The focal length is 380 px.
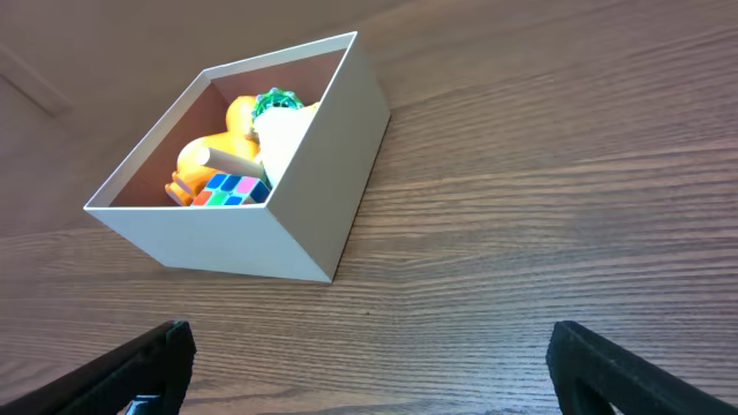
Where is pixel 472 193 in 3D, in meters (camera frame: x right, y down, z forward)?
(0.079, -0.010, 0.278)

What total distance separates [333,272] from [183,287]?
0.489 ft

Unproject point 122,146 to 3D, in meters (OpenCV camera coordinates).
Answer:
(-0.390, -0.095, 0.596)

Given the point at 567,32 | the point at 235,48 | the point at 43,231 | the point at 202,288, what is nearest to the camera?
the point at 202,288

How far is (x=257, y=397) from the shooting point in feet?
0.779

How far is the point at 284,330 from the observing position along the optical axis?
0.859ft

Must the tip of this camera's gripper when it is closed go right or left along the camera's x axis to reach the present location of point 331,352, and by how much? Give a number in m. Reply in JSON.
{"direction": "left", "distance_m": 0.022}

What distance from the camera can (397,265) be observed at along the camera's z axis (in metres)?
0.262

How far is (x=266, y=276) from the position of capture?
300 millimetres

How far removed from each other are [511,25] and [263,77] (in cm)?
27.3

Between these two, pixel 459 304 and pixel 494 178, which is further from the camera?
pixel 494 178

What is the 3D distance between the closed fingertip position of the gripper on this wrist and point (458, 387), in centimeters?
13.1

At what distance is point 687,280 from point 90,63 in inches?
38.07

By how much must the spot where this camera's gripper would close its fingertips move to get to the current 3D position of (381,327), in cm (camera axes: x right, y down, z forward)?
(1.0, 4.2, 14.2)

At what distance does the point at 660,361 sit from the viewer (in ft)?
0.570

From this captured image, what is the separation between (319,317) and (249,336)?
5.6 centimetres

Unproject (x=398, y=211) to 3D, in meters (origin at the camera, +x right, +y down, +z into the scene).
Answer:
(0.026, 0.004, 0.293)

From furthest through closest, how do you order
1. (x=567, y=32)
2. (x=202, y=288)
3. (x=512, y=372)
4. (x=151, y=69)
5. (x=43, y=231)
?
(x=151, y=69)
(x=43, y=231)
(x=567, y=32)
(x=202, y=288)
(x=512, y=372)

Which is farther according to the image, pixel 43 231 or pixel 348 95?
pixel 43 231

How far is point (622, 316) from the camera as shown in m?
0.191

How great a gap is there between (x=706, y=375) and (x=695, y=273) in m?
0.052

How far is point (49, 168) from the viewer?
26.15 inches

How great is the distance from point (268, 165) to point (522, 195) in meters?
0.189

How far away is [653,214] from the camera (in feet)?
0.716

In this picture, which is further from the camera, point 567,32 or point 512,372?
point 567,32

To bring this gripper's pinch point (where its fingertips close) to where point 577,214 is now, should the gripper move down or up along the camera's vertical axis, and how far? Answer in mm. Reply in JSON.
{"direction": "up", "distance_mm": 29}

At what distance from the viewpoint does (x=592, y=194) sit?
9.49 inches
